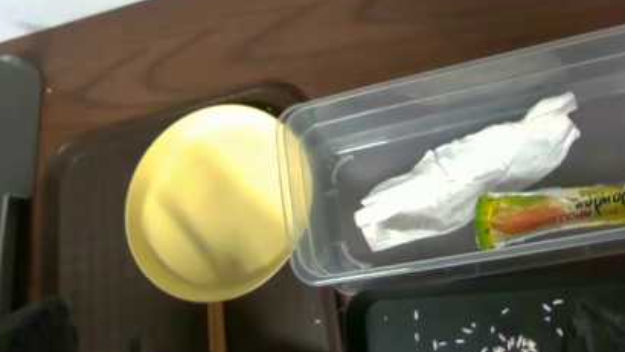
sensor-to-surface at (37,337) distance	8 centimetres
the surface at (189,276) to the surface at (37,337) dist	39 centimetres
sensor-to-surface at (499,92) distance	40 centimetres
